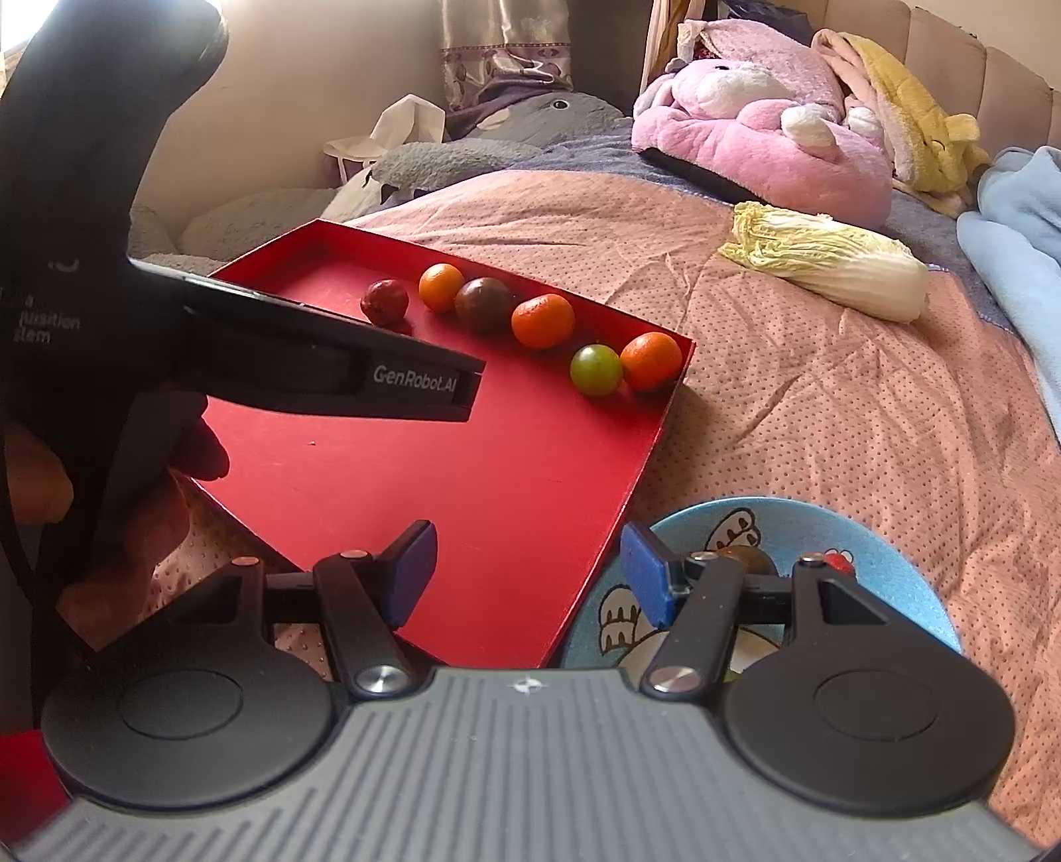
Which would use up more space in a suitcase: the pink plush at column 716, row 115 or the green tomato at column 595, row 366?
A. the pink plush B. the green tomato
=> A. the pink plush
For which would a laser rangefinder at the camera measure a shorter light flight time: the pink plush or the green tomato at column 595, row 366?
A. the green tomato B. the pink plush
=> A. the green tomato
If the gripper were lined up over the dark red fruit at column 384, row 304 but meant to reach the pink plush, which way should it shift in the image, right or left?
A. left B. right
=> B. right
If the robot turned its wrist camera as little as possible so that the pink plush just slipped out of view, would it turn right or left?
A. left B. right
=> A. left
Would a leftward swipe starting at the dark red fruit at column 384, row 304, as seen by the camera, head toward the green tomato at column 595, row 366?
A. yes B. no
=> B. no
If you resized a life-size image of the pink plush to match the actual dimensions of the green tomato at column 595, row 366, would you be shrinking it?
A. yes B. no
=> A. yes
